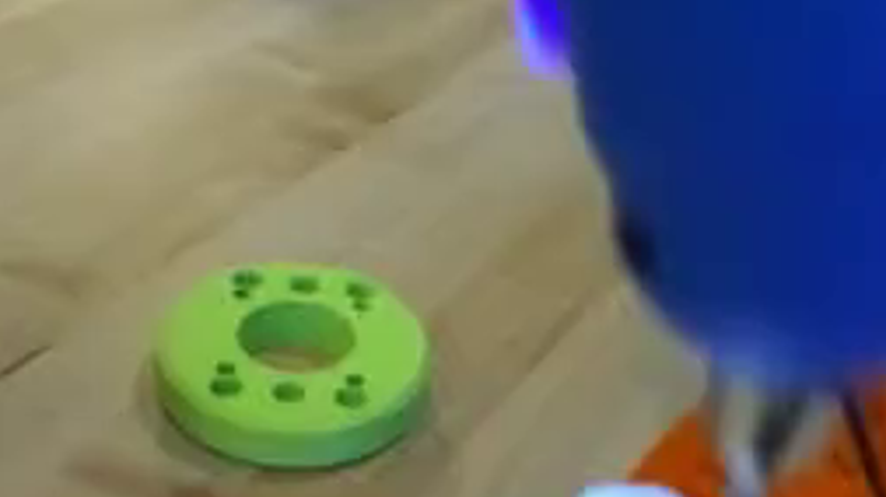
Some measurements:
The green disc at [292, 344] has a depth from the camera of 43.1 centimeters.
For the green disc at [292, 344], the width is 8.5 centimeters.
